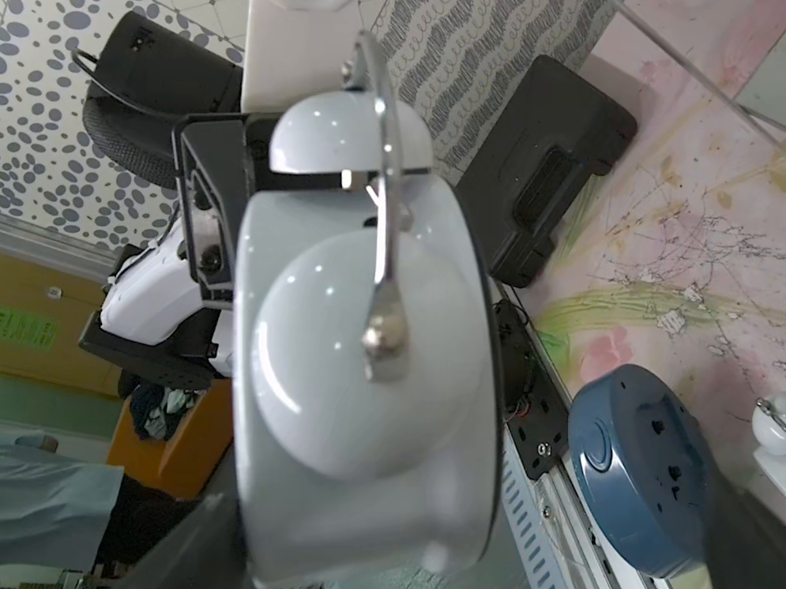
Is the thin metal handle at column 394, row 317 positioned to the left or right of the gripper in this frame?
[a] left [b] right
a
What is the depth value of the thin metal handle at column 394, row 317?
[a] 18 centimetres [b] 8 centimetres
b
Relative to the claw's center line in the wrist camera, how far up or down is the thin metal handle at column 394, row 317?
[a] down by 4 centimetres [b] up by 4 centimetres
b
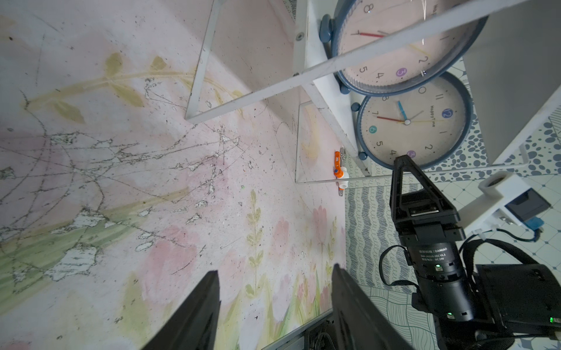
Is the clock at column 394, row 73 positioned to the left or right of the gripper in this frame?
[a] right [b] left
a
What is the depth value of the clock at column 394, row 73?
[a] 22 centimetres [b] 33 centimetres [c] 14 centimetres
a
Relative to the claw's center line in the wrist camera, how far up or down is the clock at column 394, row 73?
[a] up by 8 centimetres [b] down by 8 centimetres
a
